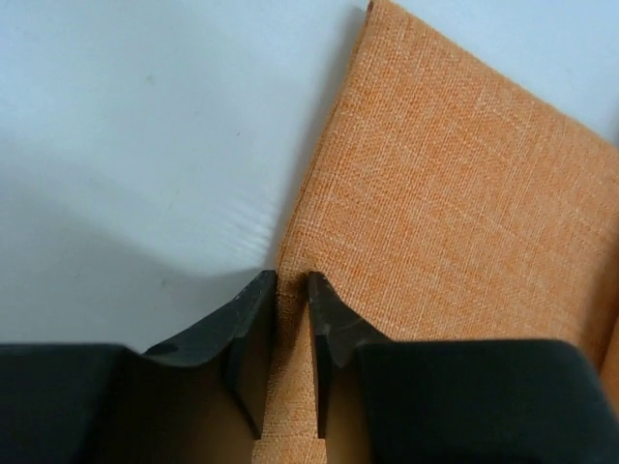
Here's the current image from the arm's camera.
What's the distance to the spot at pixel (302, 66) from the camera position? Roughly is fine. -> 16 centimeters
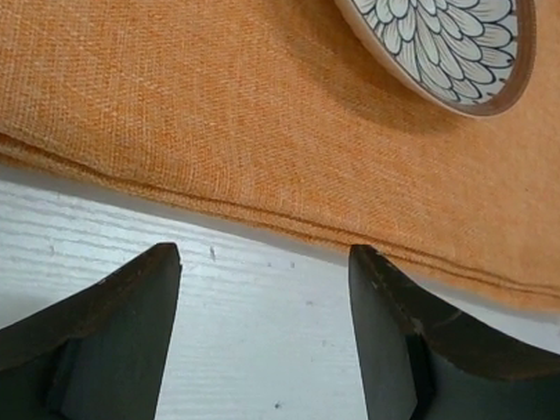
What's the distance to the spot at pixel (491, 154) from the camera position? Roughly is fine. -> 35 centimeters
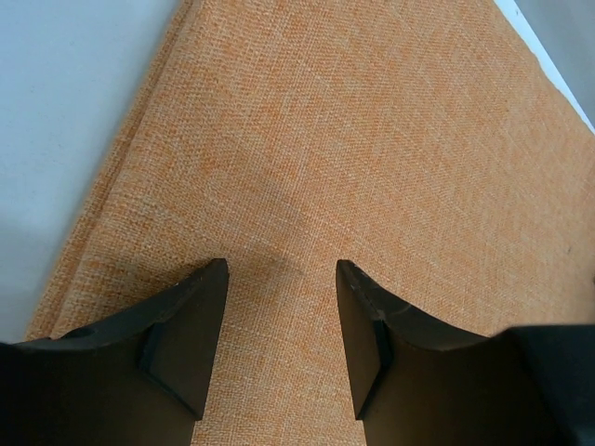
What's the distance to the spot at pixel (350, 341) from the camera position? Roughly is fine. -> 12 centimeters
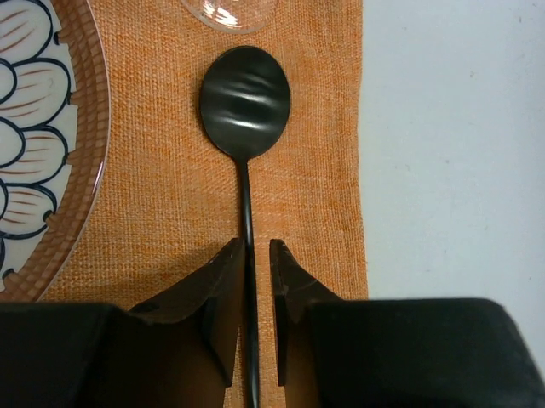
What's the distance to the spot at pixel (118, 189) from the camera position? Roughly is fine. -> 14 centimeters
